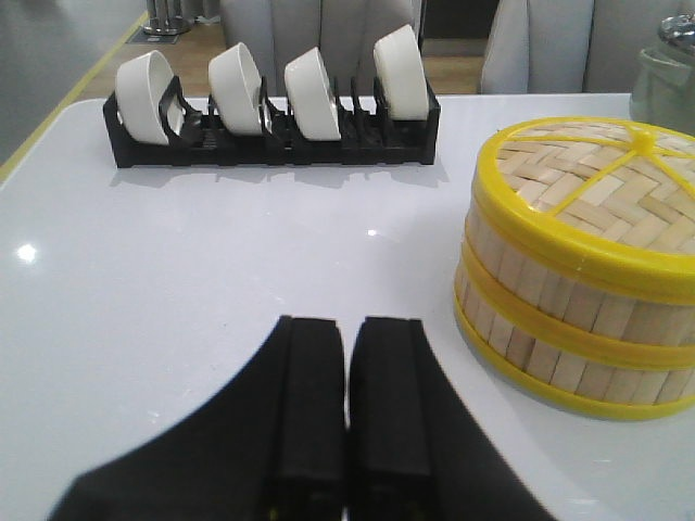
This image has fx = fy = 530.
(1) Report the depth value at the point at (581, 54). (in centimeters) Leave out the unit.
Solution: 103.9
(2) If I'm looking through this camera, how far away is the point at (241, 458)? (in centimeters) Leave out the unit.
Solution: 7.0
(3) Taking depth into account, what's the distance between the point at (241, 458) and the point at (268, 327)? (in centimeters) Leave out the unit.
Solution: 39.4
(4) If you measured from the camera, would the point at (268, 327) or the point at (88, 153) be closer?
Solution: point at (268, 327)
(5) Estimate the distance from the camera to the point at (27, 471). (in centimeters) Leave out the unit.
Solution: 34.8
